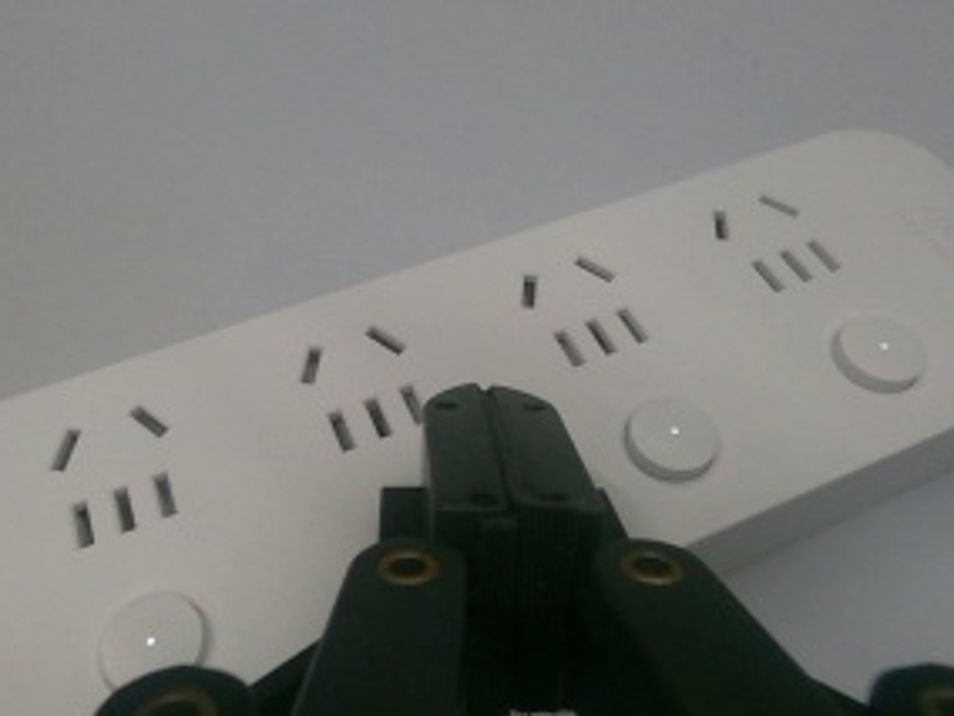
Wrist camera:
With the gripper opened to 1.2 inches, will the round switch button at (673, 438) fit between the fingers?
1: Yes 2: No
1: Yes
